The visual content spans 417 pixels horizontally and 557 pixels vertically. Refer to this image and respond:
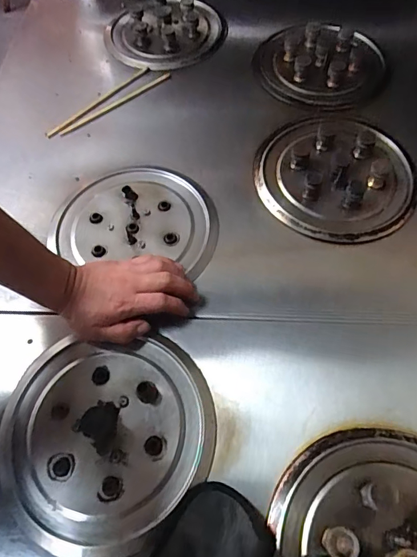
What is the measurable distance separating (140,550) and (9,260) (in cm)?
30.5

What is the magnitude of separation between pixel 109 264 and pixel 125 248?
56 mm

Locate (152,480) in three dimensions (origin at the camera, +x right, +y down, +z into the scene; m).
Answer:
(-0.056, 0.197, 0.433)

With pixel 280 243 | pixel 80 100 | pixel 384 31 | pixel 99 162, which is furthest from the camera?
pixel 384 31

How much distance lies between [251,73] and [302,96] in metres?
0.10

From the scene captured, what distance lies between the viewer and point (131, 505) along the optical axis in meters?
0.42

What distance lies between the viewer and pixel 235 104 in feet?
2.35

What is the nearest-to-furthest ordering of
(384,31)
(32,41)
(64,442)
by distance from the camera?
(64,442) < (32,41) < (384,31)

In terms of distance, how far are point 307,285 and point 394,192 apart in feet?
0.58

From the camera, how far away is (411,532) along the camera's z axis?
40.4 cm

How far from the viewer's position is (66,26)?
2.692ft

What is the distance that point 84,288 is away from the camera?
49.0 centimetres

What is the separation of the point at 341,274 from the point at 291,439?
0.24 m

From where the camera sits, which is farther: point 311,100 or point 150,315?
point 311,100

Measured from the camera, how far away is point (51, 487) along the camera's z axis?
0.44 m

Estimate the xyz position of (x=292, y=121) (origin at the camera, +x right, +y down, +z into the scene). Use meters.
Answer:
(0.132, -0.246, 0.671)

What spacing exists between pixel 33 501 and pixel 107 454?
0.270ft

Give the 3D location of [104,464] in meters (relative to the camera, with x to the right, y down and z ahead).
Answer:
(-0.104, 0.186, 0.441)

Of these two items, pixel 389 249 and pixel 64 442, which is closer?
pixel 64 442

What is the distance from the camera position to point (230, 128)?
2.323ft

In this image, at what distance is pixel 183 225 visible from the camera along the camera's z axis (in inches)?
22.87

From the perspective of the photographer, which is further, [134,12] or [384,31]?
[384,31]

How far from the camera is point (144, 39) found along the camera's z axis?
30.15 inches
